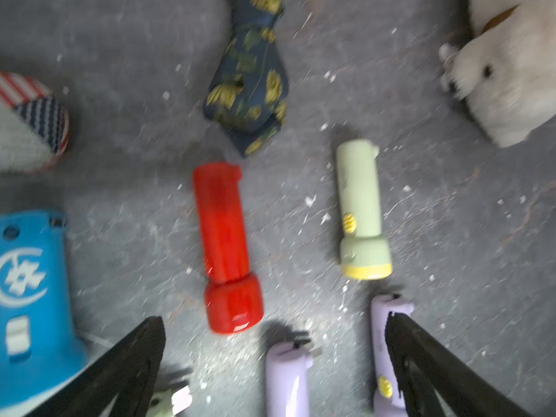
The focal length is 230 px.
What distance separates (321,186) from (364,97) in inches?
4.30

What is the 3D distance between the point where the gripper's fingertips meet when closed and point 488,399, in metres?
0.065

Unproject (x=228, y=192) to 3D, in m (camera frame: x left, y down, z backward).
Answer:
(0.039, -0.012, -0.183)

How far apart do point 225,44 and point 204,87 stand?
0.045m

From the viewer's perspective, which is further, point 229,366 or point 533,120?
point 533,120

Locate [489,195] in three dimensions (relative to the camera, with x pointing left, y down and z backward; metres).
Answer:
(-0.280, -0.017, -0.311)

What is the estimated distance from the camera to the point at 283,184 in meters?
0.229

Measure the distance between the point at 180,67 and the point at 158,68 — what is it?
1.8 cm

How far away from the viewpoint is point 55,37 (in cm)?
17.6

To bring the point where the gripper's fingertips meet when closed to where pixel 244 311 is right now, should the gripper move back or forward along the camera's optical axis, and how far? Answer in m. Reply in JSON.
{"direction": "forward", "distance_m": 0.078}

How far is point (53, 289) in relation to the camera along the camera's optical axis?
0.514 feet

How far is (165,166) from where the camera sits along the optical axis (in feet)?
0.651

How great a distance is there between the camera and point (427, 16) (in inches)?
11.23

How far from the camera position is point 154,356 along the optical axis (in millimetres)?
91

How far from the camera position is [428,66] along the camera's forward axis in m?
0.285

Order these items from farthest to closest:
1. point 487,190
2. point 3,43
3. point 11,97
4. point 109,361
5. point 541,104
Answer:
point 487,190 > point 541,104 > point 3,43 > point 11,97 > point 109,361

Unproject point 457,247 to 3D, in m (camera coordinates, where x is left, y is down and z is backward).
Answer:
(-0.222, 0.045, -0.293)

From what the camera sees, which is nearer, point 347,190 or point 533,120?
point 347,190

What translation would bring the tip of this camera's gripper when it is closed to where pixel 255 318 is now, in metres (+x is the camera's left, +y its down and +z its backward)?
(0.017, 0.031, -0.082)

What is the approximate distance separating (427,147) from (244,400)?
321 mm

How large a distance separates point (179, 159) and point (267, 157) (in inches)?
3.11

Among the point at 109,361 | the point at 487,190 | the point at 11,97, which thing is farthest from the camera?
the point at 487,190

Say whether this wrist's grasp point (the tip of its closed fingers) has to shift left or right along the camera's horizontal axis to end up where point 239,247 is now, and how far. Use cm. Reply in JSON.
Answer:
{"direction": "left", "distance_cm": 3.0}

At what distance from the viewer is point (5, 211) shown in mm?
168

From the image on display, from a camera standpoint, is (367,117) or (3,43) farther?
(367,117)

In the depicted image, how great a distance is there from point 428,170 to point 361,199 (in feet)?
0.418

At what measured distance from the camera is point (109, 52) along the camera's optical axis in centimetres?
18.7
